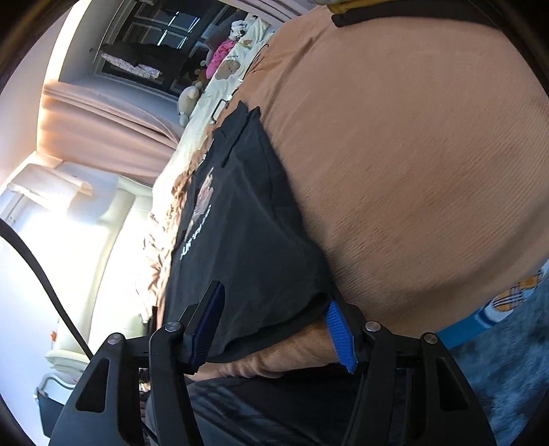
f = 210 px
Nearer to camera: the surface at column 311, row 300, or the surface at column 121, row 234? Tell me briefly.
That would be the surface at column 311, row 300.
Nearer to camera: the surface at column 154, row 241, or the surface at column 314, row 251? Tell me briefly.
That would be the surface at column 314, row 251.
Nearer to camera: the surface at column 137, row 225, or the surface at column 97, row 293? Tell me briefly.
That would be the surface at column 97, row 293.
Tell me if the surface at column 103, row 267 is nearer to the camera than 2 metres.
Yes.
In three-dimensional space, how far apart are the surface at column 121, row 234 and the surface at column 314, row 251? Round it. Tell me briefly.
It's about 1.63 metres.
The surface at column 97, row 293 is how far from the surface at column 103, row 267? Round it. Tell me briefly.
Close to 0.20 metres.
